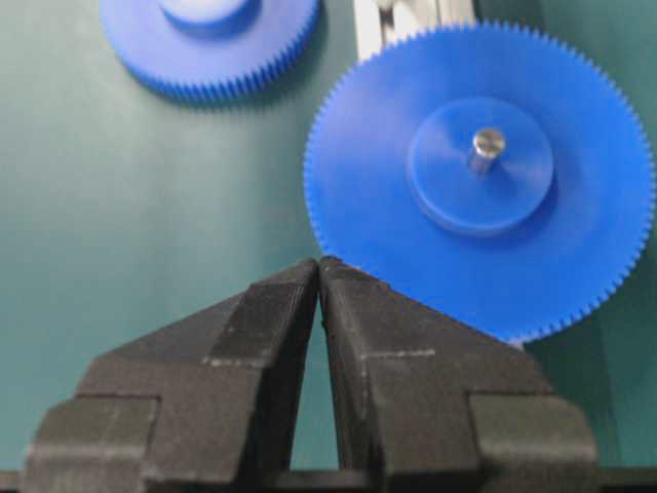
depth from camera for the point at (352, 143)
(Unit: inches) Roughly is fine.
about 11 inches
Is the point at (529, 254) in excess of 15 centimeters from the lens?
yes
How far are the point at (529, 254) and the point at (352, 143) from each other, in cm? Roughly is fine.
about 9 centimeters
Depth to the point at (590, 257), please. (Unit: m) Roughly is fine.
about 0.27 meters
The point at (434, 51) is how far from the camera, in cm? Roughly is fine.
about 30 centimeters
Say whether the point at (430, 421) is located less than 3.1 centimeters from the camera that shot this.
no
